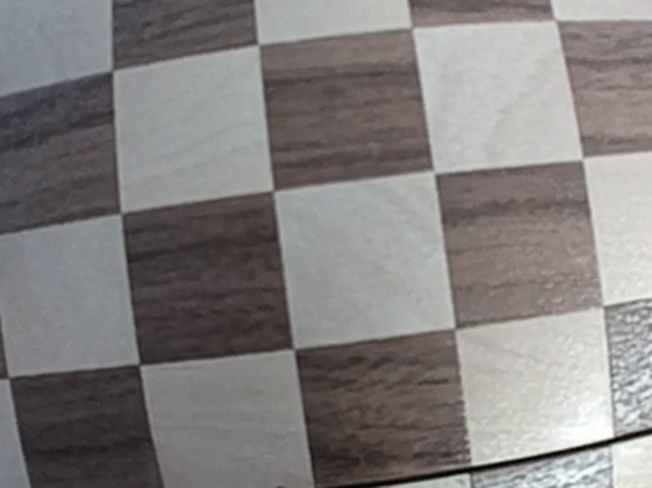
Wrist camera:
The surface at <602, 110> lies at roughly 4.5 inches from the camera.
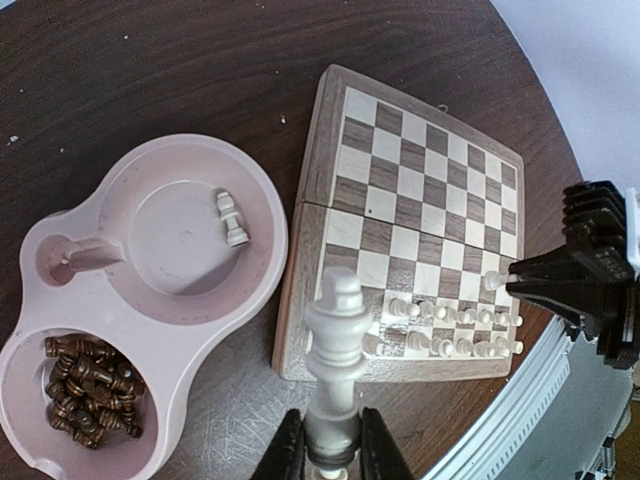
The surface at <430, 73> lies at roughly 14.6 inches from the camera.
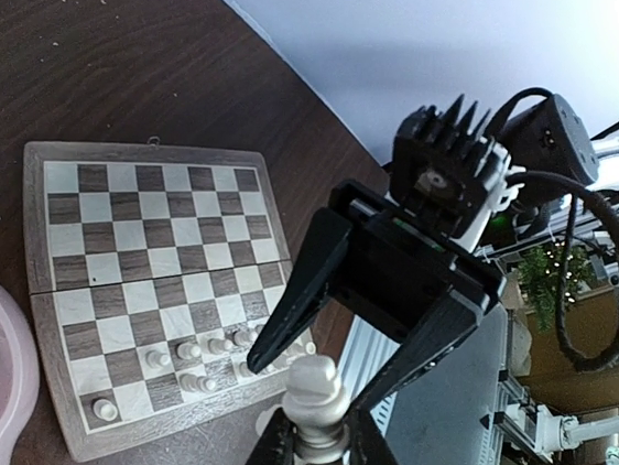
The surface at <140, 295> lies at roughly 12.2 inches from the camera.
